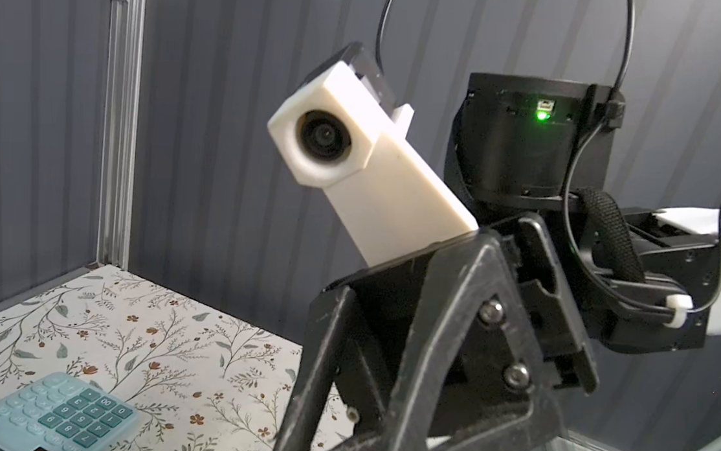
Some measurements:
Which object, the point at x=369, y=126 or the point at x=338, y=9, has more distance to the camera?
point at x=338, y=9
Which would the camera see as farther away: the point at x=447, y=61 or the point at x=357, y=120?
point at x=447, y=61
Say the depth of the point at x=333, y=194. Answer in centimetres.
17.9
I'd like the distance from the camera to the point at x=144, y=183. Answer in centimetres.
74.5
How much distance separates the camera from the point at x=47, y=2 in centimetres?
55.1
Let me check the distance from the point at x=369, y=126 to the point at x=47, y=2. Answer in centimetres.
62.0
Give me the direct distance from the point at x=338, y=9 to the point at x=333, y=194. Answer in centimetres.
50.3
